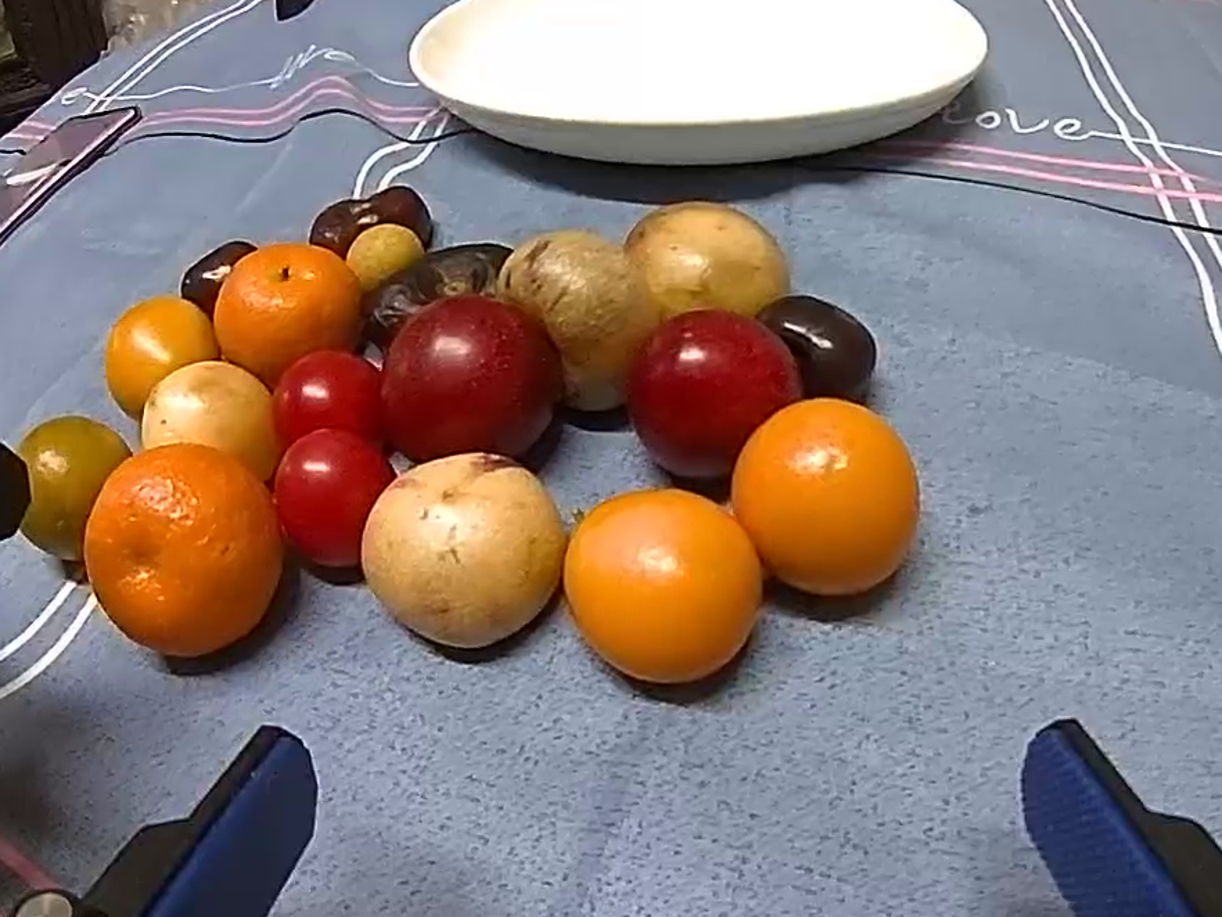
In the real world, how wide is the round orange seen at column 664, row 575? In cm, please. 3.5 cm
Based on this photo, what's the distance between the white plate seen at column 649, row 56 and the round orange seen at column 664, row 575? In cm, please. 31.4 cm
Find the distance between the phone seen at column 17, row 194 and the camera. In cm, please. 34.8 cm
